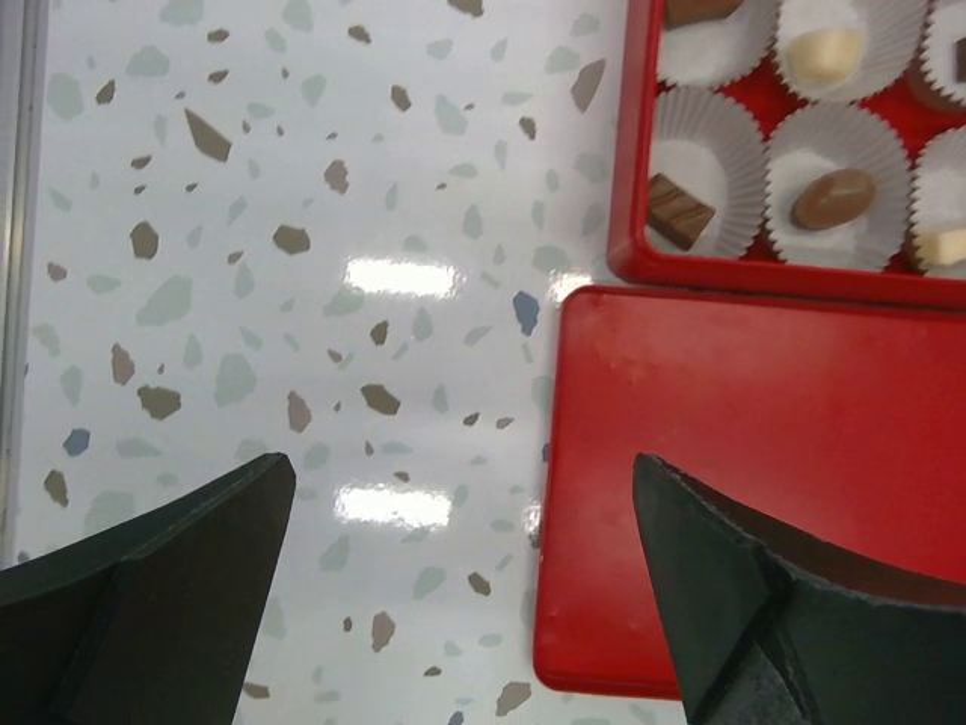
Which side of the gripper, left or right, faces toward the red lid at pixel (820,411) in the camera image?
right
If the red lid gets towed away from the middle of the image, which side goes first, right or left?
right
